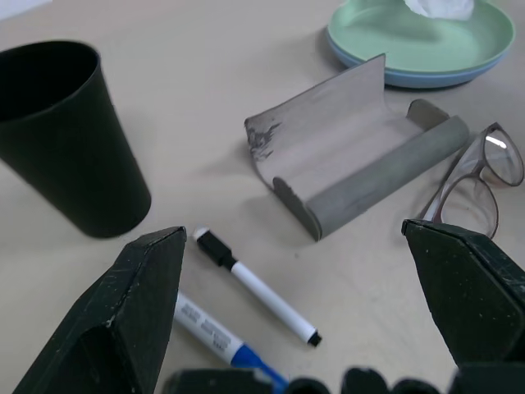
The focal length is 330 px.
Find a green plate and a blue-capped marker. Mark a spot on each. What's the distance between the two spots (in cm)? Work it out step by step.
Green plate: at (367, 29), depth ≈ 39.4 cm
Blue-capped marker: at (198, 322), depth ≈ 17.9 cm
Gap in the image plane ≈ 32.2 cm
Depth gap = 39.4 - 17.9 = 21.5 cm
Straight-line distance = √(gap in the image plane² + depth gap²) = √(32.2² + 21.5²) = 38.7 cm
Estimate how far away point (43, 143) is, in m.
0.154
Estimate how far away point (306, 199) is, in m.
0.240
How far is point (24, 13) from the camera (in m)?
0.496
